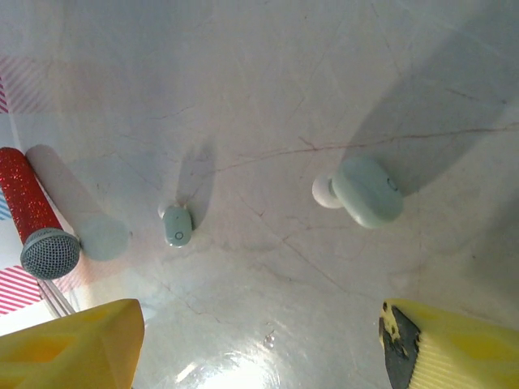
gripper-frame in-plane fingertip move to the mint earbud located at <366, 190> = 28 millimetres to the right, 36 millimetres up
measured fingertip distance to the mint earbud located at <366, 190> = 47 millimetres
